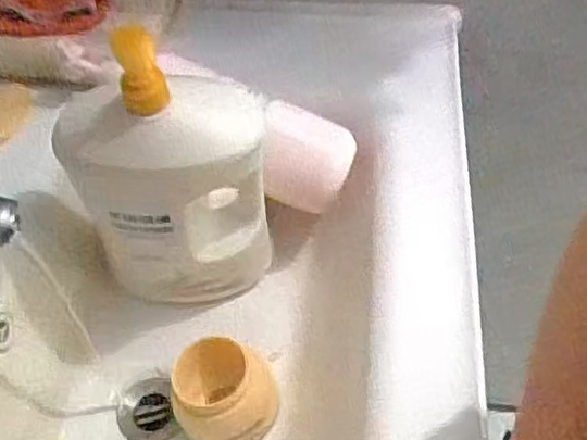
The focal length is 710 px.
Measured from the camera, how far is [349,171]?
60.3 centimetres

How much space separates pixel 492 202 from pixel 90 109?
1.894 feet

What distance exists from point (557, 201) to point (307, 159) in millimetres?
467

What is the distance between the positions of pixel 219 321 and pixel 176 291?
0.160 feet

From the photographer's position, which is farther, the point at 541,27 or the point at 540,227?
the point at 540,227

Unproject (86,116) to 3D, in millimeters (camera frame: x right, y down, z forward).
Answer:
(-139, -69, 469)

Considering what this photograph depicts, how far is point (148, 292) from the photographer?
2.062 ft

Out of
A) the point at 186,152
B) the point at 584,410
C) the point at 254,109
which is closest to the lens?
the point at 584,410

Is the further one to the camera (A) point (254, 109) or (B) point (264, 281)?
(B) point (264, 281)

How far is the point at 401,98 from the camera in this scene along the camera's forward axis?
0.661 metres

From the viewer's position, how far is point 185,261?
1.910 ft

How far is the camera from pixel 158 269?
0.595 m

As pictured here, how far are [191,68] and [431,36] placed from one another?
0.248 metres

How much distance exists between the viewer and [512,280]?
3.079 ft

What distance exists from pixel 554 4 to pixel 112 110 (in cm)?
48.8

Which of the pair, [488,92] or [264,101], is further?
[488,92]

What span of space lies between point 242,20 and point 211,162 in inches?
11.48

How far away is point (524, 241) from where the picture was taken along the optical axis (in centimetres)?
92.5

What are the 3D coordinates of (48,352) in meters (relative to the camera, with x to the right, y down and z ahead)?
(-0.200, 0.108, 0.574)

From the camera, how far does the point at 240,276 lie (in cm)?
62.2

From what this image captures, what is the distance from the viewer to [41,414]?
0.561m

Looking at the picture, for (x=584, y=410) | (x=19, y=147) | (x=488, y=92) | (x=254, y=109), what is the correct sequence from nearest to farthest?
(x=584, y=410) → (x=254, y=109) → (x=19, y=147) → (x=488, y=92)

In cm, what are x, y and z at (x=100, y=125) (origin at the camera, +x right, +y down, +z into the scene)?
(-12.9, -6.3, 46.9)
